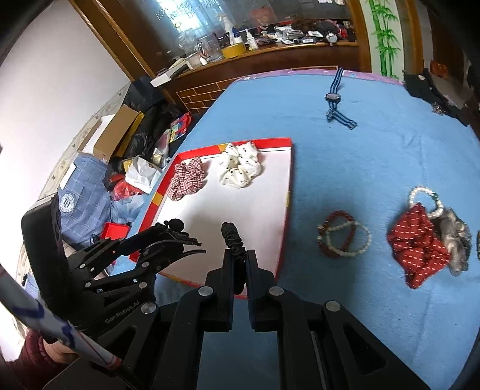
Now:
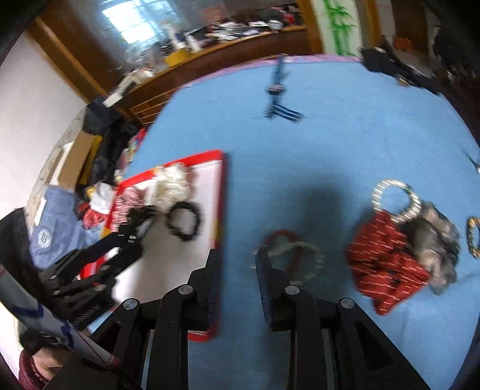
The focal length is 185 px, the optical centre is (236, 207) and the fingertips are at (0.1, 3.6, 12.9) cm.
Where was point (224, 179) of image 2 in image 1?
[292, 163]
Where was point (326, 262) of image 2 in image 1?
[374, 239]
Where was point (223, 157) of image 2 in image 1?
[291, 145]
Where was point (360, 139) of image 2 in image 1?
[401, 151]
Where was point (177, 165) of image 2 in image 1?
[249, 144]
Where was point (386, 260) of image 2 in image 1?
[420, 240]
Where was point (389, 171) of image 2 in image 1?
[422, 180]
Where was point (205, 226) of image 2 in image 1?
[274, 200]
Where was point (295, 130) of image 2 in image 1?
[349, 134]
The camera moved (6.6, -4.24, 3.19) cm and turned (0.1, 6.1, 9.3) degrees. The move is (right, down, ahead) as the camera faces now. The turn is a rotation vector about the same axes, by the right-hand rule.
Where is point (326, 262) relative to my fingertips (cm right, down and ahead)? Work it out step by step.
In image 1: (374, 239)
Lens distortion: too large to triangulate
Estimated depth ≈ 17.7 cm
Right of the camera ≈ 9.7 cm
Down from the camera ≈ 6.0 cm
From the fingertips = (right, down, depth) − fingertips = (9.7, 6.0, 17.7) − (0.1, 3.6, 12.9) = (9.6, 2.4, 4.8) cm
Would closing now pinch that exact spot? no
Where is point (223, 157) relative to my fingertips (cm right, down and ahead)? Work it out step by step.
In image 1: (291, 145)
Lens distortion: too large to triangulate
Estimated depth ≈ 27.4 cm
Right of the camera ≈ -2.1 cm
Down from the camera ≈ -7.6 cm
From the fingertips = (right, down, depth) − fingertips = (-2.1, -7.6, 27.4) − (0.1, 3.6, 12.9) = (-2.2, -11.2, 14.5) cm
Would closing now pinch that exact spot? no
